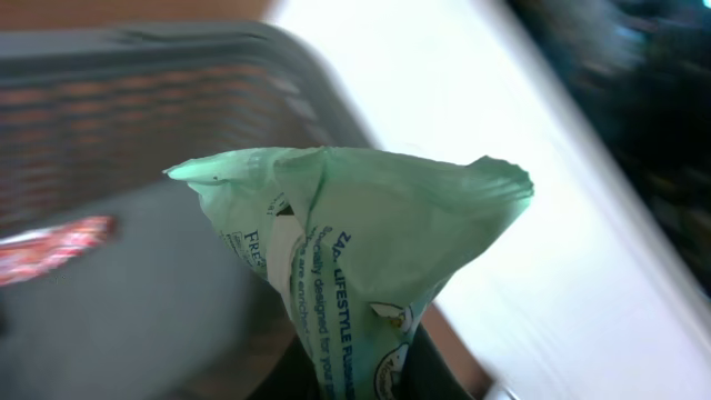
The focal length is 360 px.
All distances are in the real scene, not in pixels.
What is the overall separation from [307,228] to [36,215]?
421 mm

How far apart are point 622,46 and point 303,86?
0.46m

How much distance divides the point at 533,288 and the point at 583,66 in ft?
1.12

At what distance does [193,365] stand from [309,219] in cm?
41.9

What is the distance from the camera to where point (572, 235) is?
1.584 feet

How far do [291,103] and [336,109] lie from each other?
2.05 inches

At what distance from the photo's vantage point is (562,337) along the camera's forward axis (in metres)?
0.56

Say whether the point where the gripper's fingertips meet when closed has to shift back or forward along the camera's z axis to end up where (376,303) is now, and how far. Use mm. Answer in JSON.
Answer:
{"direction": "back", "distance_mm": 28}

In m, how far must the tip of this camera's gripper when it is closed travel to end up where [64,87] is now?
0.28

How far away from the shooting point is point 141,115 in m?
0.32

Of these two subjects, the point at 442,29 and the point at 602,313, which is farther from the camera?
the point at 602,313

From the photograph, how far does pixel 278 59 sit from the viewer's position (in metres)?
0.37

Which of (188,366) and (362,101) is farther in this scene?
(362,101)

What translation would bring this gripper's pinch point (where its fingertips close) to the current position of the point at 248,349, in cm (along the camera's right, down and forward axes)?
(-13.5, 15.1, 35.0)

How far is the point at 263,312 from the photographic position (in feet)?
1.57

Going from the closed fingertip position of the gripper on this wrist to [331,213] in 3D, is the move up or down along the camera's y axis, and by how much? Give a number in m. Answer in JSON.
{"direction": "up", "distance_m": 0.031}

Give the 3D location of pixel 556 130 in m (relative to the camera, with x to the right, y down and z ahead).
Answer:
(0.244, -0.086, 0.441)

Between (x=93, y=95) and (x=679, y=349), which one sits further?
(x=679, y=349)

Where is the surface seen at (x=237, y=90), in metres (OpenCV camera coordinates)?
(-0.127, -0.116, 0.379)

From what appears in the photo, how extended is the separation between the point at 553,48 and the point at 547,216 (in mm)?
249

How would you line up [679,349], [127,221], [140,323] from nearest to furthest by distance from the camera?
1. [140,323]
2. [127,221]
3. [679,349]

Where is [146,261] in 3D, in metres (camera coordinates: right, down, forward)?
(-0.250, 0.073, 0.425)

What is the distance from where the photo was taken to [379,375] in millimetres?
61

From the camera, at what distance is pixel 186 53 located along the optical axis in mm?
306

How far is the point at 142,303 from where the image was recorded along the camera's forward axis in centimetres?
40.5

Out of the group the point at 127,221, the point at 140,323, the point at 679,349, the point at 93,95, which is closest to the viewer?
the point at 93,95

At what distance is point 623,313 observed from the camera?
1.606ft
